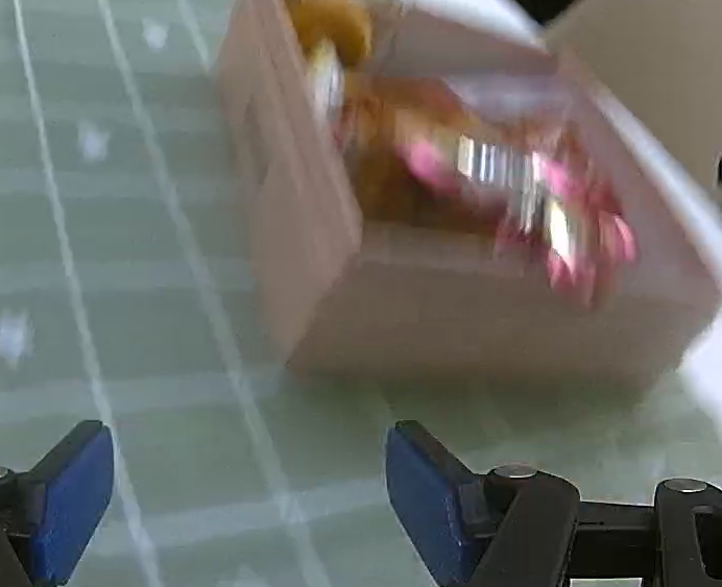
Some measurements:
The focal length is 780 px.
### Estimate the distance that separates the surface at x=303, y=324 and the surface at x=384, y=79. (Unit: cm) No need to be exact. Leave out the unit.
20

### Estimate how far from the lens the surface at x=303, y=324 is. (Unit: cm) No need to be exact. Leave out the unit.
26

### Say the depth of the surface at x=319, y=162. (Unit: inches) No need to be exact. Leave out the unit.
10

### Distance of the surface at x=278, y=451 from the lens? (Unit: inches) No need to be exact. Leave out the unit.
10

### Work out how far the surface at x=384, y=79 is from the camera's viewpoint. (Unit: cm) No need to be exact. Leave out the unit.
40

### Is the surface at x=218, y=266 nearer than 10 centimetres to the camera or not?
no

